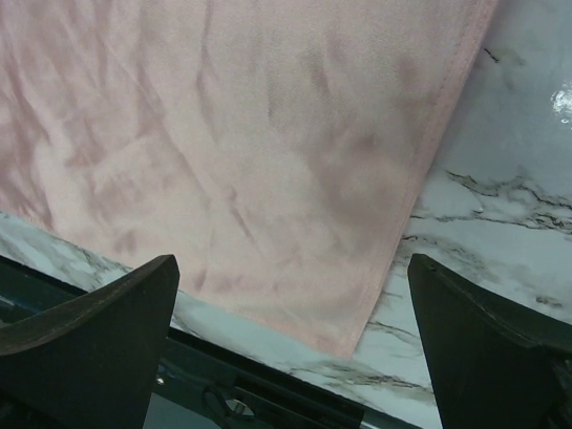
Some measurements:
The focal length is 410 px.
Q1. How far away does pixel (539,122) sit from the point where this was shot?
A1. 14.1 centimetres.

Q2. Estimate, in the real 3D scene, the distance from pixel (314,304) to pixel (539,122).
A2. 16.2 centimetres.

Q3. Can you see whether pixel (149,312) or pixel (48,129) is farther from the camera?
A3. Pixel (48,129).

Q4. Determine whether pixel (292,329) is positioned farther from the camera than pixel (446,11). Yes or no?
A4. Yes.

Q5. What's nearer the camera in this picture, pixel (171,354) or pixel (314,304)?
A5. Pixel (314,304).

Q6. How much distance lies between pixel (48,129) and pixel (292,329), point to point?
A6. 20.1 centimetres.

